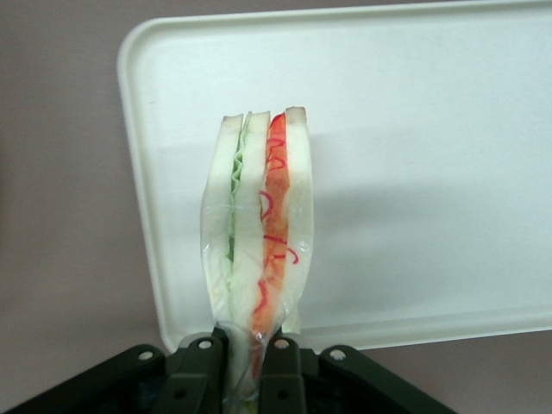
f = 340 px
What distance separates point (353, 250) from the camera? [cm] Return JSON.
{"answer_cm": 27.8}
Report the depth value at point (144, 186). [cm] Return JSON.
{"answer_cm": 25.3}
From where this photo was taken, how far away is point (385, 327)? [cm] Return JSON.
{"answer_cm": 29.5}
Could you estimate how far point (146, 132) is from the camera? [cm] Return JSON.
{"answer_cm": 24.7}
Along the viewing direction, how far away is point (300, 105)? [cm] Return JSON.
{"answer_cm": 25.0}
